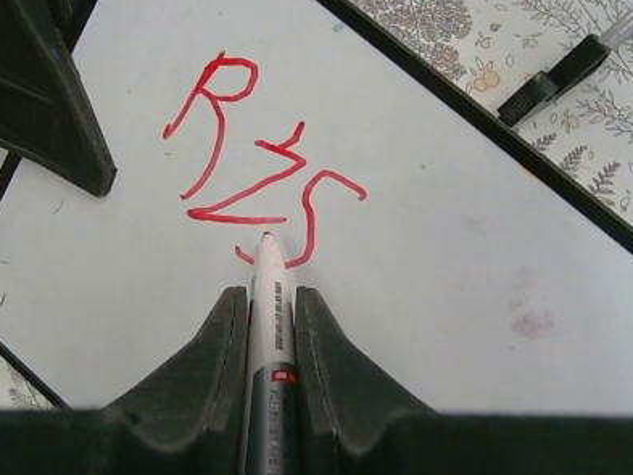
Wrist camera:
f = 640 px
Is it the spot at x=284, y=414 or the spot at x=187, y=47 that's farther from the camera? The spot at x=187, y=47.
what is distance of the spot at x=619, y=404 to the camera 19.4 cm.
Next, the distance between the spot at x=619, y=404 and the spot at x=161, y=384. 15.6 cm.
